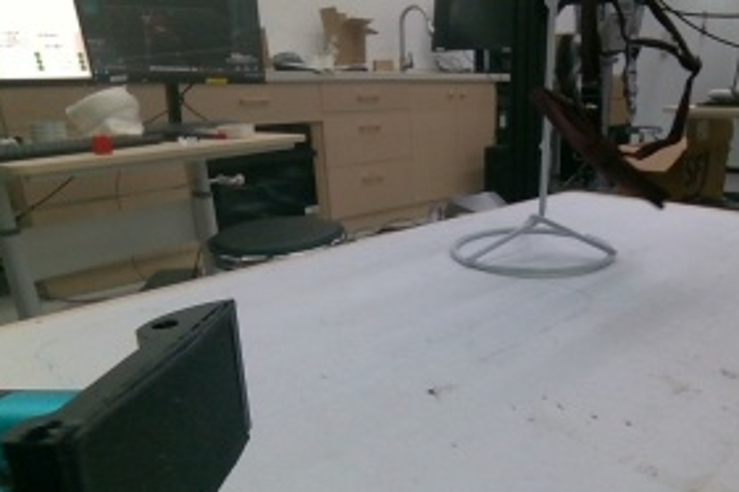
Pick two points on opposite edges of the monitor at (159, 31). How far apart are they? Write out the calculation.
Physical size ≈ 52.3 cm
Endpoints: (85, 31), (261, 31)
Size in the image = 261 − 85 = 176 px
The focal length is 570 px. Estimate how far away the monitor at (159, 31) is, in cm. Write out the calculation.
Depth = focal length × physical size ÷ size in the image = 570 × 52.3 ÷ 176 = 169.4 cm
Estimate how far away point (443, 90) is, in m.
3.26
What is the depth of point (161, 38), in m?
1.68
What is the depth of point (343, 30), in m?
3.11
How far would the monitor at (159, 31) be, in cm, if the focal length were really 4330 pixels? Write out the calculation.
Depth = focal length × physical size ÷ size in the image = 4330 × 52.3 ÷ 176 = 1286.7 cm
